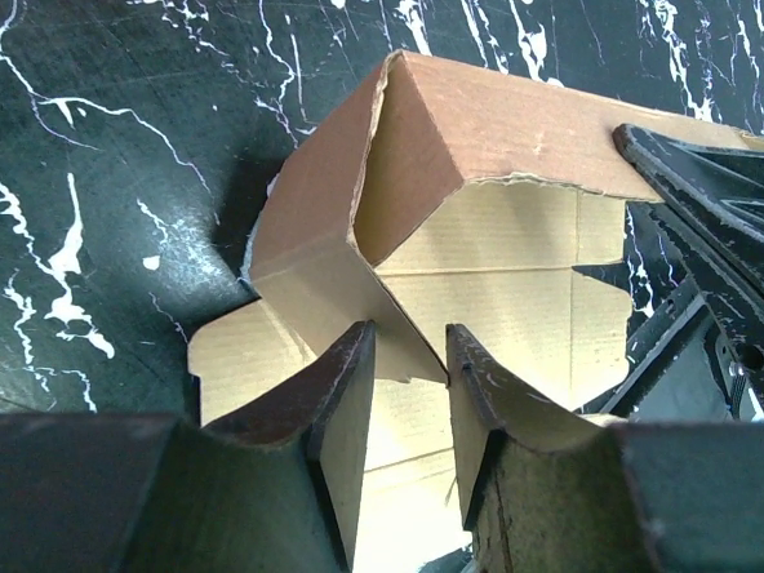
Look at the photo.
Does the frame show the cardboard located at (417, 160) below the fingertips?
nope
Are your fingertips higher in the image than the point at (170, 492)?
yep
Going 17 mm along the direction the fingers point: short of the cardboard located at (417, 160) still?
yep
